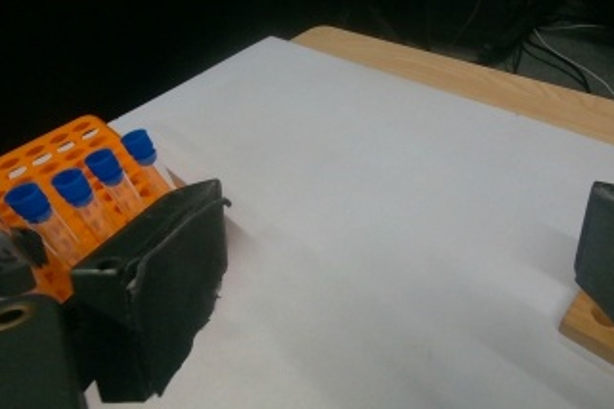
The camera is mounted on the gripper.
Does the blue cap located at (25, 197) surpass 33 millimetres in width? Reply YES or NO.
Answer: NO
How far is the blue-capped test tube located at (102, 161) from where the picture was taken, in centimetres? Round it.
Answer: 24
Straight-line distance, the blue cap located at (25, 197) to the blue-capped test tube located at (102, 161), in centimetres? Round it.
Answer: 4
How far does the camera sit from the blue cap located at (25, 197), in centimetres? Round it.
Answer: 23
